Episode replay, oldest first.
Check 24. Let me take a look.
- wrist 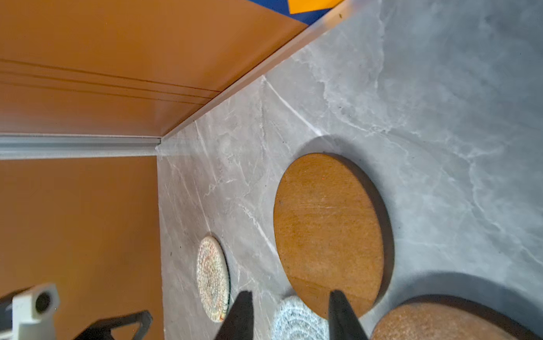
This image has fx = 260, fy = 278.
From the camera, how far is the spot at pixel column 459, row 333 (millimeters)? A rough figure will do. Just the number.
114
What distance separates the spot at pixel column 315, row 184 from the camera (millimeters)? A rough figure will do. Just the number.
190
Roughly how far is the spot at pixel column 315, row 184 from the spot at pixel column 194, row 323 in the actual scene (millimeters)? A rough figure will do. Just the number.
400
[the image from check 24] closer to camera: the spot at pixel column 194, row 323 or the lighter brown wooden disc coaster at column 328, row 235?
lighter brown wooden disc coaster at column 328, row 235
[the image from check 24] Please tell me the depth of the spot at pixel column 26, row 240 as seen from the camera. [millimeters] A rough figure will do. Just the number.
605
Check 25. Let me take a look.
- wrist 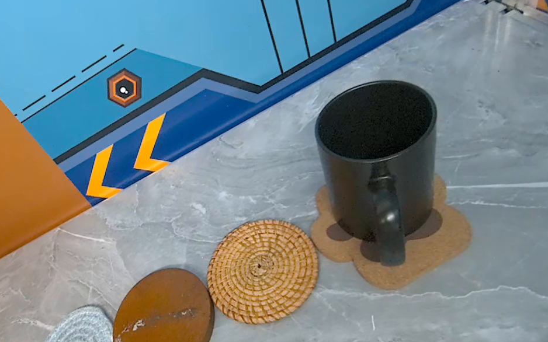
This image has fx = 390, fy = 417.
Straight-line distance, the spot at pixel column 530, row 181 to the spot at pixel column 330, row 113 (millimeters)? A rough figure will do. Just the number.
168
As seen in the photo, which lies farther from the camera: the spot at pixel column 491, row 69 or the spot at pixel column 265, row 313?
spot at pixel column 491, row 69
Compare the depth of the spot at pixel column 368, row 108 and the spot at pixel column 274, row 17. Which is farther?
spot at pixel column 274, row 17
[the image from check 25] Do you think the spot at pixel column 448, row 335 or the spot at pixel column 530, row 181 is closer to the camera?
spot at pixel column 448, row 335
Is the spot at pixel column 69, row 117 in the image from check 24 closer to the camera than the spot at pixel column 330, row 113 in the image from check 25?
no
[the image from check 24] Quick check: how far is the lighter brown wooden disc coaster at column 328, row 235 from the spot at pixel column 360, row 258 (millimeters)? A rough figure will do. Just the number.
29
